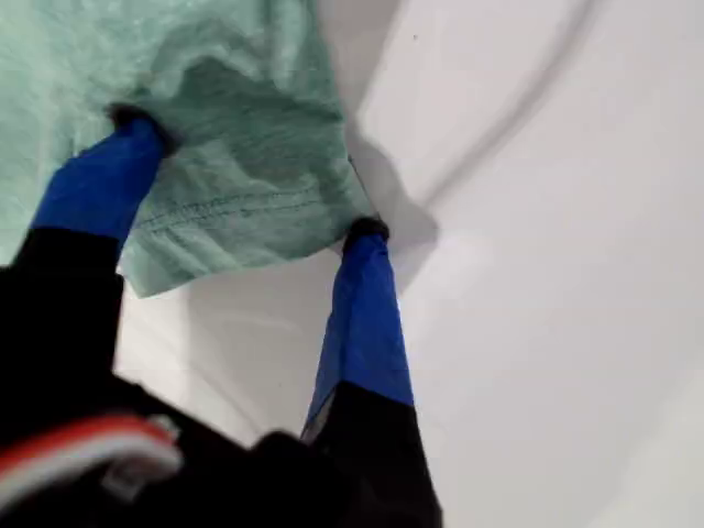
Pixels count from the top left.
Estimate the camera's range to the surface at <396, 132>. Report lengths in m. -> Around 0.141m.
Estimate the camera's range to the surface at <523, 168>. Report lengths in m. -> Around 0.139m.
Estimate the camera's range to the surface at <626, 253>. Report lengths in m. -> Around 0.146m.
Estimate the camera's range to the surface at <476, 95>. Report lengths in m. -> Around 0.131m.
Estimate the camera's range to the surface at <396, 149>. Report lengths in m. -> Around 0.144m.
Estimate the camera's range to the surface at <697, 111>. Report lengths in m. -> Around 0.121m.
